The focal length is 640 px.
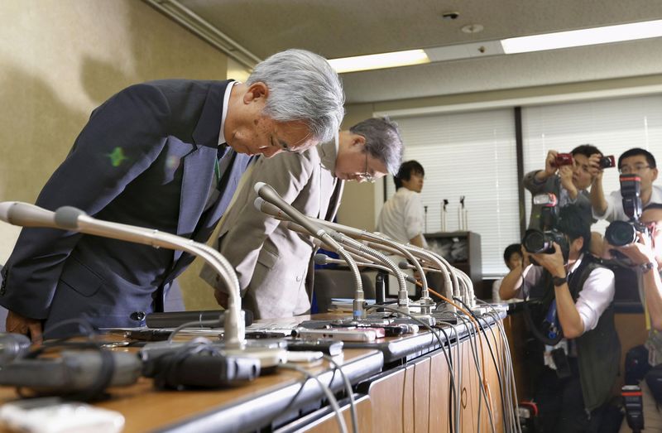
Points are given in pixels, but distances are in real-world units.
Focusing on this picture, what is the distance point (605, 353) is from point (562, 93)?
3.73 meters

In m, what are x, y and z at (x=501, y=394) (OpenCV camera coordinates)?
(0.59, 0.62, 2.21)

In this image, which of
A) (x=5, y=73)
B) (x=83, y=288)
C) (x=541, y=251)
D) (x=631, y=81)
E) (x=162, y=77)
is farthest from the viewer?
(x=631, y=81)

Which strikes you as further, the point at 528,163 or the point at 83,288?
the point at 528,163

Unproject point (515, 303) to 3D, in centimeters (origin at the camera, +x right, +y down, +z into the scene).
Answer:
(93, 44, 321)

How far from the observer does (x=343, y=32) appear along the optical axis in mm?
4762

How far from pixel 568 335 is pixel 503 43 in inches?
108

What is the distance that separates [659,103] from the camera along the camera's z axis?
19.6ft

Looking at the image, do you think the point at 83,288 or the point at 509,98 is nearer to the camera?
the point at 83,288

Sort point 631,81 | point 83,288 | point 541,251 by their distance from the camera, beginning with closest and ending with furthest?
1. point 83,288
2. point 541,251
3. point 631,81

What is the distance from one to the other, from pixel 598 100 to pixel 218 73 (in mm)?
3637

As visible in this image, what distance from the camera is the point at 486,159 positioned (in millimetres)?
6457

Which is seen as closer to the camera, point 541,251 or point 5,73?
point 541,251

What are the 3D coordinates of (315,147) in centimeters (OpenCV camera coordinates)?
(-5, -24, 224)

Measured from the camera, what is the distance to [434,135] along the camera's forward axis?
21.8 feet

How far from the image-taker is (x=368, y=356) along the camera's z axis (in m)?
0.81

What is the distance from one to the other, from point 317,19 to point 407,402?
12.7ft

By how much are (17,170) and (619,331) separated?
320 cm

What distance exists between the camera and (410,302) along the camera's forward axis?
1.84 m

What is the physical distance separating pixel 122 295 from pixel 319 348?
2.38 ft

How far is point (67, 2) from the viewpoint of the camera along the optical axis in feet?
12.1

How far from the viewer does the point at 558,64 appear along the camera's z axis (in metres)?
5.53

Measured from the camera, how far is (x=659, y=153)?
19.4 feet
